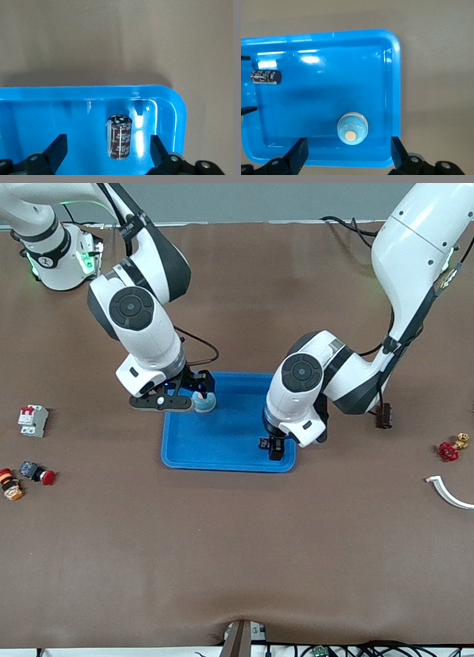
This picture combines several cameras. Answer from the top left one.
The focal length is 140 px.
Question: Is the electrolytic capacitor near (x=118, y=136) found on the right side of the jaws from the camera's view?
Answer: Yes

